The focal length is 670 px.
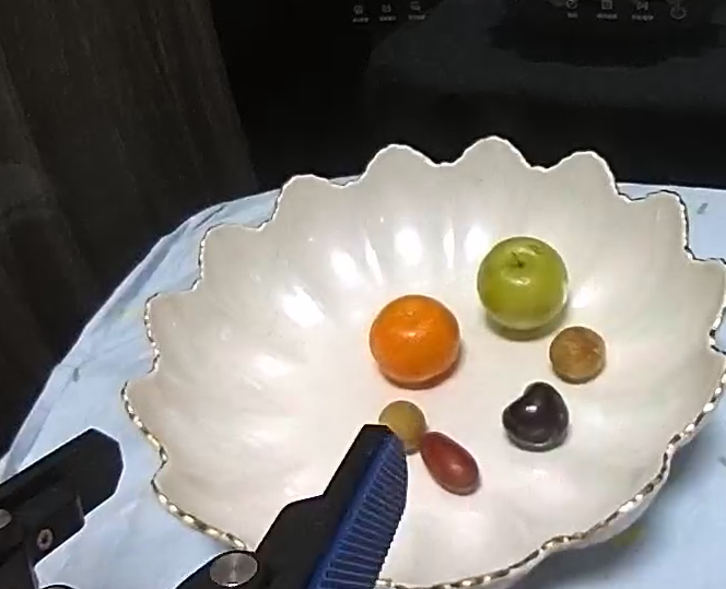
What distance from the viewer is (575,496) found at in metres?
0.263

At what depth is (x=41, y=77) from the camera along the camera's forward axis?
51.4 centimetres

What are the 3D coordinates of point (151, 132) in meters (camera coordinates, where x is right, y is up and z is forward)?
(-0.222, 0.155, 0.648)

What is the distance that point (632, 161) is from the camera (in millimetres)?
530

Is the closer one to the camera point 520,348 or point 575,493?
point 575,493

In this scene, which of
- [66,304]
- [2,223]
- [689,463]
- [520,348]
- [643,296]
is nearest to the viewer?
[689,463]

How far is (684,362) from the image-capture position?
0.267 m

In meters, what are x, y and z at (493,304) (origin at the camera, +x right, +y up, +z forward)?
(0.067, -0.005, 0.340)

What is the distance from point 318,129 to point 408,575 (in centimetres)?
49.3

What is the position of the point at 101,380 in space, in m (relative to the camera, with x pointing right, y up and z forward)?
(-0.170, -0.054, 0.405)

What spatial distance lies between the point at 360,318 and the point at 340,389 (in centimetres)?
5.3

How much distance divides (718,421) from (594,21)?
0.330 m

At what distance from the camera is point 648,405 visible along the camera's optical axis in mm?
278

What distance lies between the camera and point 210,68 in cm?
66.3

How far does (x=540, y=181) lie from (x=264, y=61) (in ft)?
1.198

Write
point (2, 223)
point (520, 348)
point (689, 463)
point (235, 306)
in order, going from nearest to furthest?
point (689, 463) < point (520, 348) < point (235, 306) < point (2, 223)

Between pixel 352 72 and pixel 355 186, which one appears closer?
pixel 355 186

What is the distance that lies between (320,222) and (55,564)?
0.828 feet

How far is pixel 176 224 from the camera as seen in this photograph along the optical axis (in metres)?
0.704

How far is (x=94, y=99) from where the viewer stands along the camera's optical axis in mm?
574

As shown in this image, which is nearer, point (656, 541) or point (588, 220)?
point (656, 541)

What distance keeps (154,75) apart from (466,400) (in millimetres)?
487

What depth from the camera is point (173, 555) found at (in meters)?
0.306
